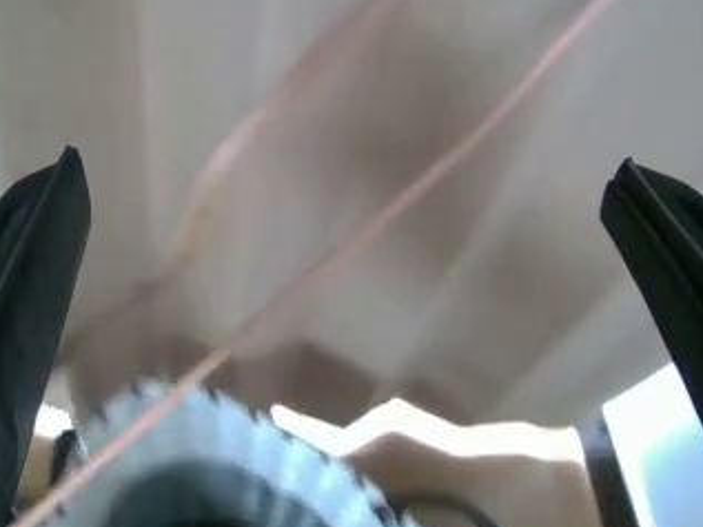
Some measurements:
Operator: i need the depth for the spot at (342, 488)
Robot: 680 mm
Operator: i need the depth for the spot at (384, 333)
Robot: 797 mm
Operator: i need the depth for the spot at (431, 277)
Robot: 700 mm
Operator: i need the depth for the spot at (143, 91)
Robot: 448 mm
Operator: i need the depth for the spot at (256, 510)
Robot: 851 mm
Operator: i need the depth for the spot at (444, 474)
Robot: 1164 mm
